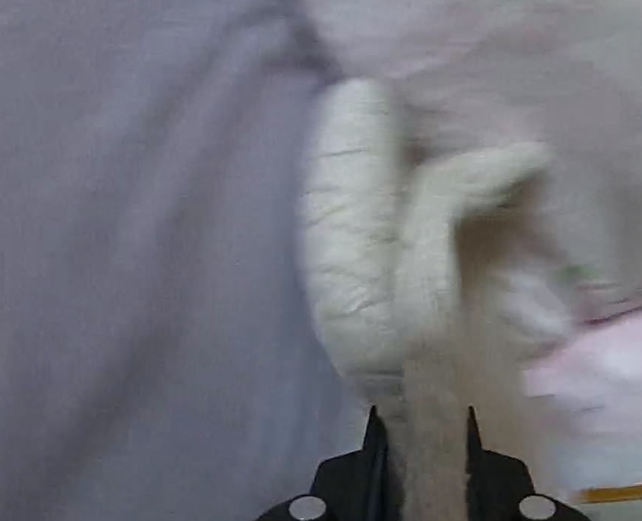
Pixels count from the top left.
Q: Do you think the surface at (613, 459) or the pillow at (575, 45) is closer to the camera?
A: the pillow at (575, 45)
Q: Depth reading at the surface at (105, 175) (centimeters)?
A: 10.8 cm
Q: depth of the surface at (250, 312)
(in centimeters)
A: 14.7 cm
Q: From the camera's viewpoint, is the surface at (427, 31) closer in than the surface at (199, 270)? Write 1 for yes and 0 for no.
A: 0
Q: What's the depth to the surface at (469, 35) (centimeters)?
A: 16.5 cm
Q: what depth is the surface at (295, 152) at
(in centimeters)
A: 17.9 cm
